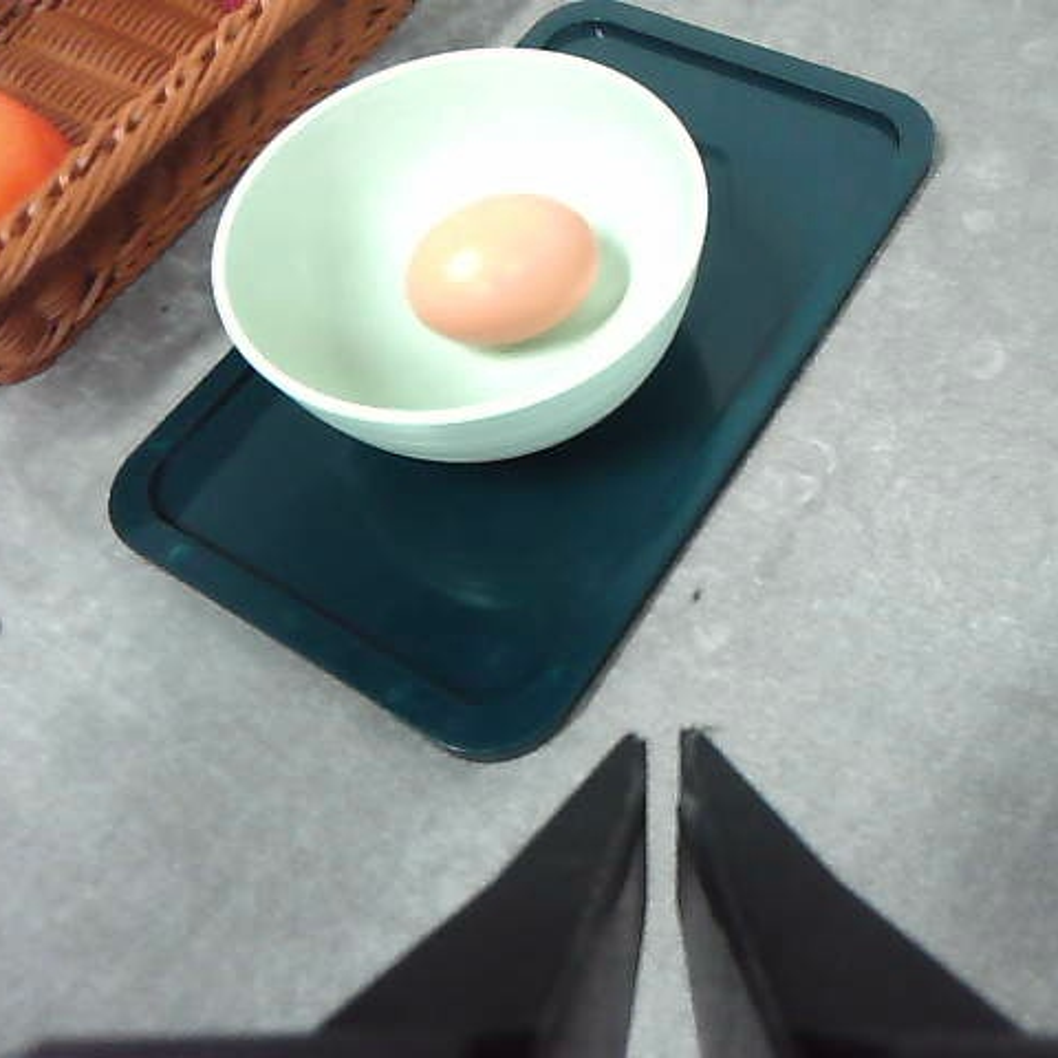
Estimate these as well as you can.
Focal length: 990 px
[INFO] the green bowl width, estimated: 12.7 centimeters.
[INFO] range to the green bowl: 29.9 centimeters.
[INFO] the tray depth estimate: 28.2 centimeters.
